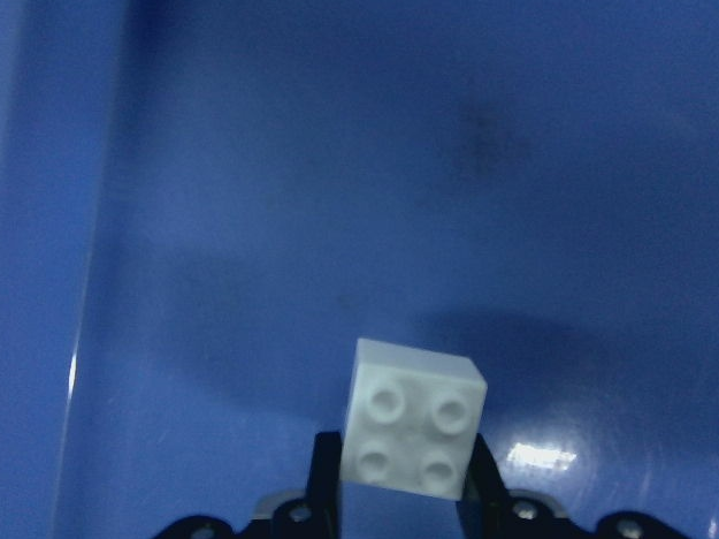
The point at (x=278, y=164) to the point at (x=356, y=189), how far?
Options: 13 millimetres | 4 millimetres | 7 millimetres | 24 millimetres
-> 24 millimetres
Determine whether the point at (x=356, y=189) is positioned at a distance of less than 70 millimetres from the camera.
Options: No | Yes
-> No
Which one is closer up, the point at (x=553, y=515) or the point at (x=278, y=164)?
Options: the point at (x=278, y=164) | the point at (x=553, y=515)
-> the point at (x=553, y=515)
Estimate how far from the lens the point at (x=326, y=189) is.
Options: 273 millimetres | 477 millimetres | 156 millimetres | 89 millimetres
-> 156 millimetres
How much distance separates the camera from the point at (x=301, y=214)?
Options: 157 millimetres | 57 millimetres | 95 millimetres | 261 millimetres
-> 157 millimetres
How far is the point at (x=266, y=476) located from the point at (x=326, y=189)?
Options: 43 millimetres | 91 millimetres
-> 91 millimetres
